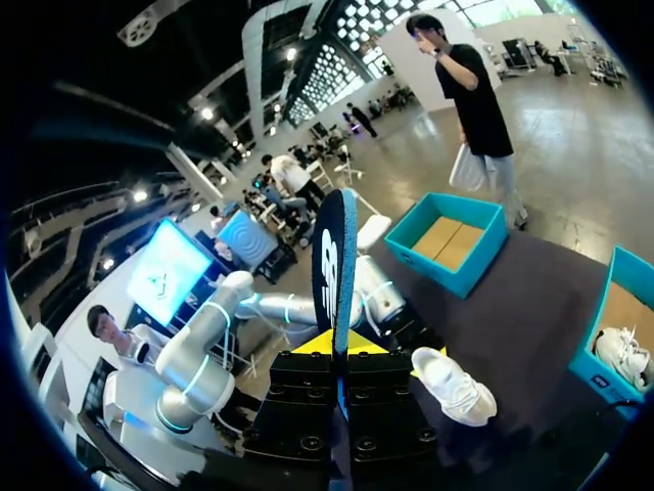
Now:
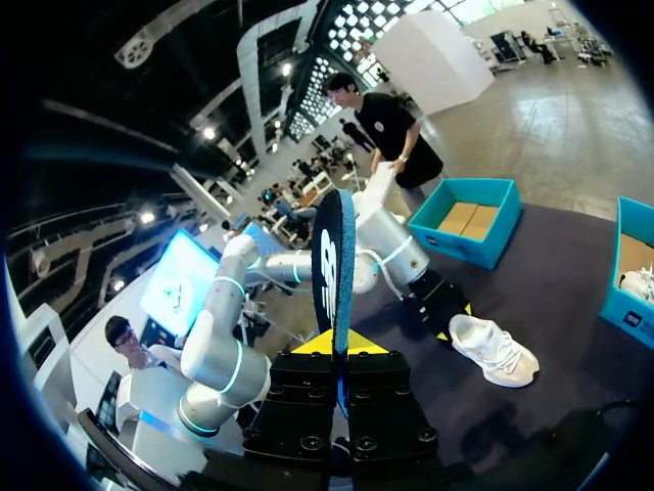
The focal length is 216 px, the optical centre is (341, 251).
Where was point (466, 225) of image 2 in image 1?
[445, 245]
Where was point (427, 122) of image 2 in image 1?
[427, 119]
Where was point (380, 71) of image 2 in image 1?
[385, 63]
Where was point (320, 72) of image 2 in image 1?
[325, 59]
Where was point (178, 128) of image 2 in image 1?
[176, 107]
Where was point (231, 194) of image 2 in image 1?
[225, 175]
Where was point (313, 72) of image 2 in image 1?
[318, 58]
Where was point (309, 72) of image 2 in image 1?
[313, 58]
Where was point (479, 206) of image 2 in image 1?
[464, 224]
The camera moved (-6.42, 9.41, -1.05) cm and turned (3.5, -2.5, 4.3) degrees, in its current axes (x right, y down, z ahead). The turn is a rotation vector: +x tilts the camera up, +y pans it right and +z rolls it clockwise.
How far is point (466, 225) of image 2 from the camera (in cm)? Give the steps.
Same point in image 1: (445, 245)
Lens distortion: too large to triangulate
Depth by eye ≈ 77.5 cm
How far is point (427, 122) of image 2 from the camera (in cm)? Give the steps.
Same point in image 1: (427, 119)
Lens distortion: too large to triangulate
Depth by eye ≈ 476.3 cm
